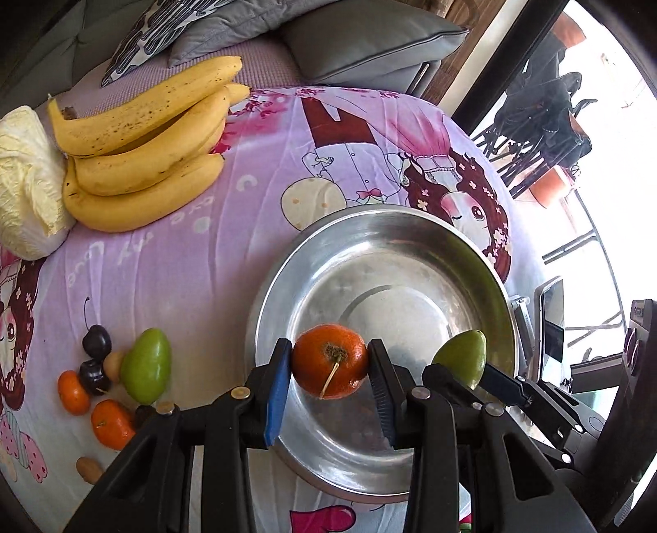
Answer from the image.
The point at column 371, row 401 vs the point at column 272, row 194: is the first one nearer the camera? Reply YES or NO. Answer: YES
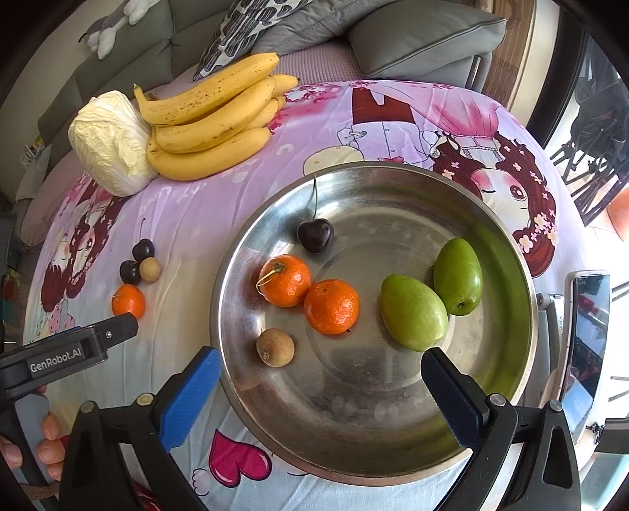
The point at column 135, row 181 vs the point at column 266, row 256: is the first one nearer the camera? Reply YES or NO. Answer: NO
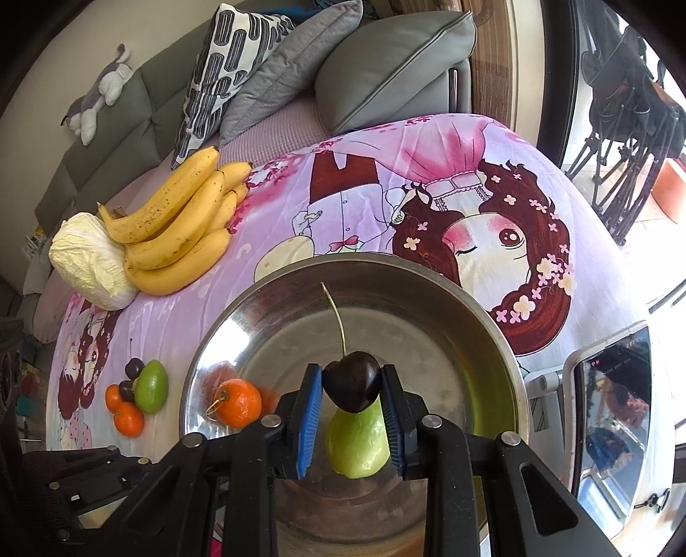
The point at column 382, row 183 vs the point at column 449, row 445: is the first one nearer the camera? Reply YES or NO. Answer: NO
